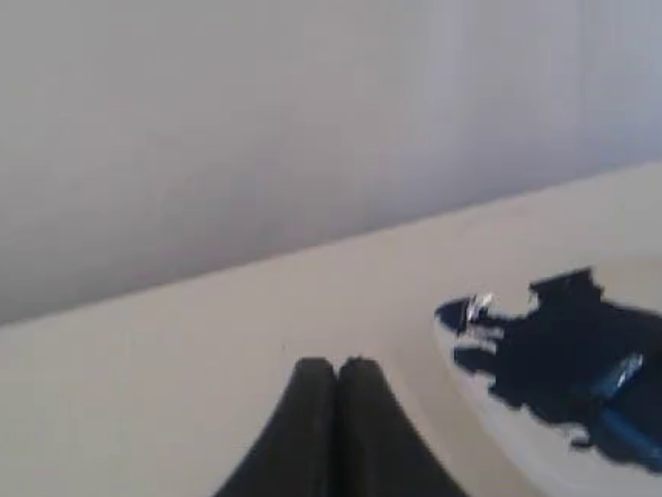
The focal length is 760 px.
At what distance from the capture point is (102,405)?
0.579m

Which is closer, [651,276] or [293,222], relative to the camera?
[651,276]

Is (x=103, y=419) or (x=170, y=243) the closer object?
(x=103, y=419)

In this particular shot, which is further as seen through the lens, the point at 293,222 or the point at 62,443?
the point at 293,222

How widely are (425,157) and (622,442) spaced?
0.362m

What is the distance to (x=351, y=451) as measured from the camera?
0.090m

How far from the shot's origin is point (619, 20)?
2.500 feet

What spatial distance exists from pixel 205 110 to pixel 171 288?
6.80 inches

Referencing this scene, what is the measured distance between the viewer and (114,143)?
653mm

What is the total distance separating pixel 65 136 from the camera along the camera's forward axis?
2.077ft

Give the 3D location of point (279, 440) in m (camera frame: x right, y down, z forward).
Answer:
(-0.006, 0.023, 0.091)

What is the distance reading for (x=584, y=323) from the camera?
60.6 centimetres

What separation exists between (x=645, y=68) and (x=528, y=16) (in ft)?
0.573

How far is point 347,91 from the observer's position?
699mm

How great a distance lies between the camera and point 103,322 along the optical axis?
0.678m

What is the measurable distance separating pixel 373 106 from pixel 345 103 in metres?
0.029

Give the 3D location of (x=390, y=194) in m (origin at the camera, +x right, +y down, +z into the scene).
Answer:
(0.062, -0.056, 0.788)

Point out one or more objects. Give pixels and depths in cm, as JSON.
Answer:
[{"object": "plate", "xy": [561, 482], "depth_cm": 47.7}]
